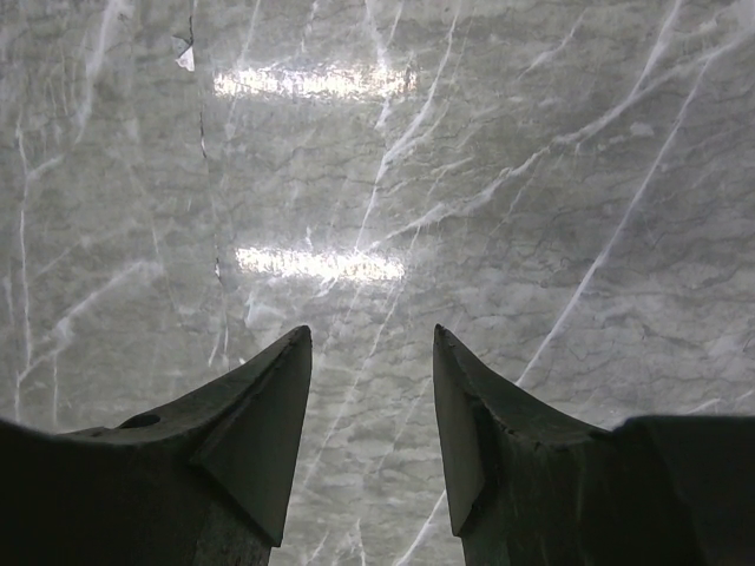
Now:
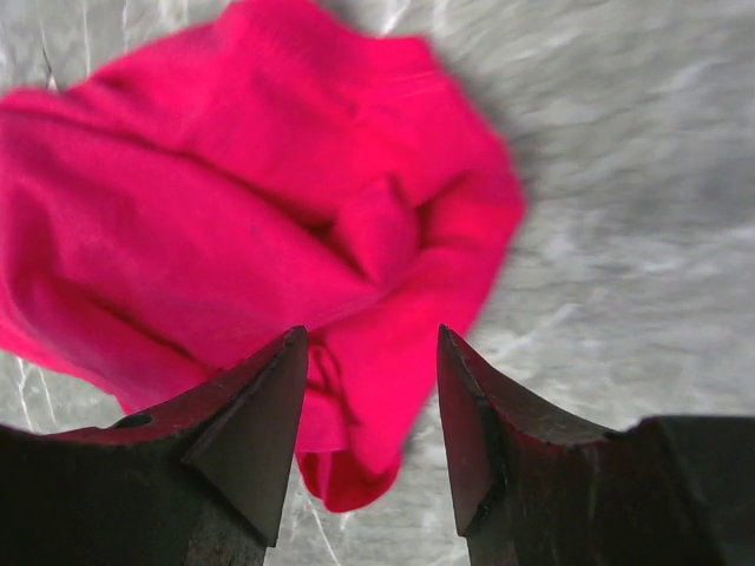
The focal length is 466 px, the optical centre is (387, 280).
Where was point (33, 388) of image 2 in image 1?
[38, 382]
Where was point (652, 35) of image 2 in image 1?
out of view
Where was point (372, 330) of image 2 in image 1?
hidden
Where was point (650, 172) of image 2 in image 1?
out of view
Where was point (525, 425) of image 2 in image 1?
on the gripper
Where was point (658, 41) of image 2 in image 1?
out of view
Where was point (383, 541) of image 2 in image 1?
out of view
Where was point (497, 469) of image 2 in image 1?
on the gripper
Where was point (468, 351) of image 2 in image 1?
on the gripper
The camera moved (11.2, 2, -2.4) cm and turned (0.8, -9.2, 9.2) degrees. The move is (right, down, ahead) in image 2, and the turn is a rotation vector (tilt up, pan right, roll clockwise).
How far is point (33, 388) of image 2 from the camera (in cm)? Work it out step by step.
Same point in image 1: (38, 382)
Lens distortion: small
Without the rotation = (38, 382) rotated by (-0.8, 9.2, -9.2) degrees = (160, 423)
Disparity in x = 160 − 33 = 127 px
Pixels from centre = 160 − 387 = -227 px
Depth = (focal length × move right − pixels from centre × move ahead) / disparity = (466 × 11.2 − (-227) × (-2.4)) / 127 = (5219.2 − 544.8) / 127 = 4674.4 / 127 = 36.8 cm
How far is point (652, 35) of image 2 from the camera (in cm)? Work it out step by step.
Same point in image 1: out of view, so can't triangulate
Depth ≈ 16.8 cm
